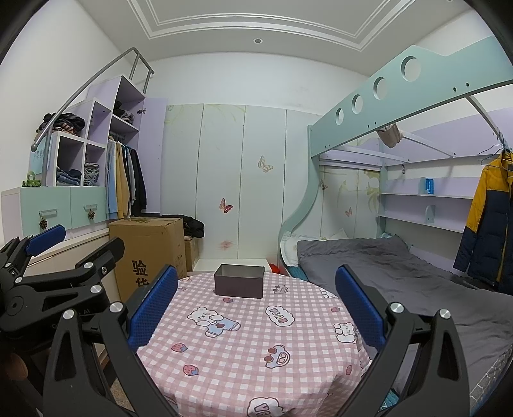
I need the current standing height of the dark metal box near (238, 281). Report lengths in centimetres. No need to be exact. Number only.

6

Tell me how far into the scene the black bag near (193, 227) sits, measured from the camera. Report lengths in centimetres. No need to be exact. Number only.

148

